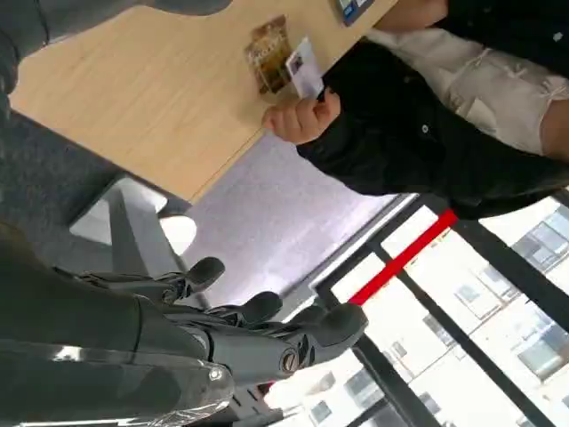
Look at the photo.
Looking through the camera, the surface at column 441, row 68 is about 69.1 cm away.
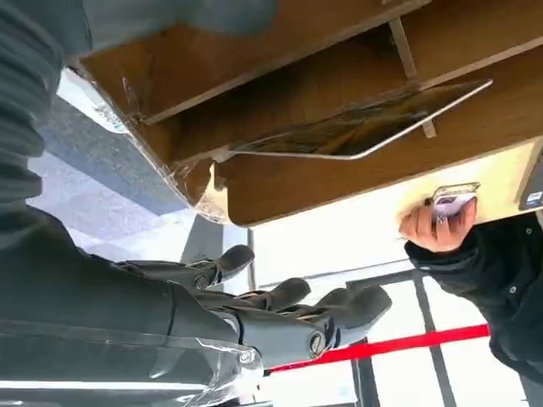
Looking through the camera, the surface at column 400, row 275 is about 336.5 cm away.
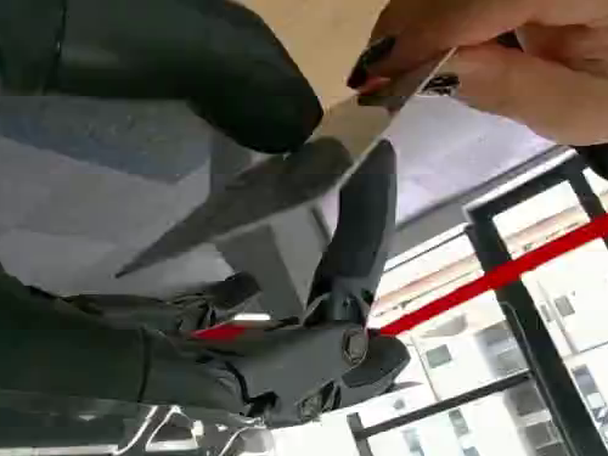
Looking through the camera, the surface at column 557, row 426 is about 284.8 cm away.
